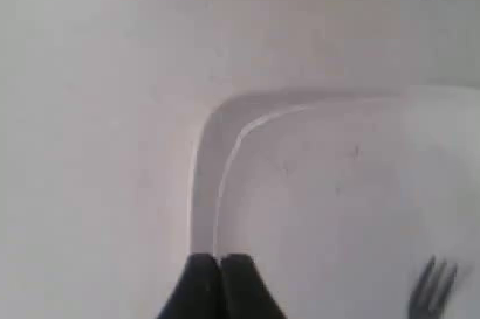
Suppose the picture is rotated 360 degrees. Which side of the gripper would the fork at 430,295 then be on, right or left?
right
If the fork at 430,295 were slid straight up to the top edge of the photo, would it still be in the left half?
no
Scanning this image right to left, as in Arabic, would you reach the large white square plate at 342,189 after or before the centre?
before
